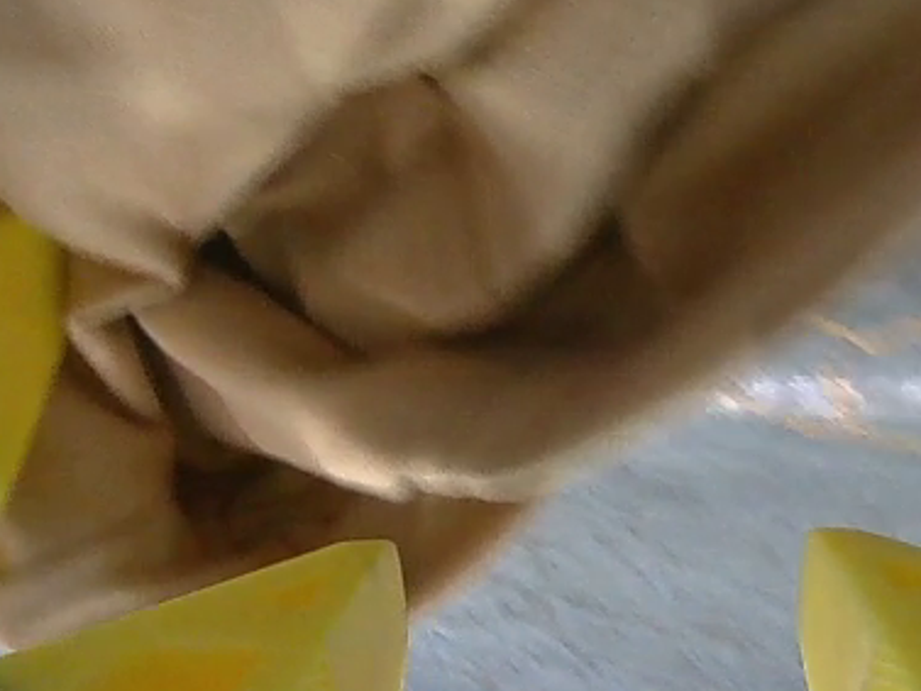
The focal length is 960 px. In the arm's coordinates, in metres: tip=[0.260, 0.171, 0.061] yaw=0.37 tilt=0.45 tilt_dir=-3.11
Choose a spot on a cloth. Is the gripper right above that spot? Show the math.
Cloth: pixel (460, 25)
Going straight down, the gripper lands at: (740, 378)
Error right in the image ≈ -0.015 m
Error up in the image ≈ 0.053 m
Image right, in the arm's axes = (cos(yaw), sin(yaw)) = (cos(0.37), sin(0.37)) = (0.932, 0.362)
Image up, in the arm's axes = (-sin(yaw), cos(yaw)) = (-0.362, 0.932)
Move = error right × image right + error up × image up = -0.015 × (0.932, 0.362) + 0.053 × (-0.362, 0.932) = (-0.033, 0.044) m
Goal = tip + move = (0.260, 0.171) + (-0.033, 0.044) = (0.227, 0.215) m
Length of the move = √((-0.033)² + 0.044²) = 0.055 m
Lined up (within 0.02 m)? 0.055 ≥ 0.02, so no
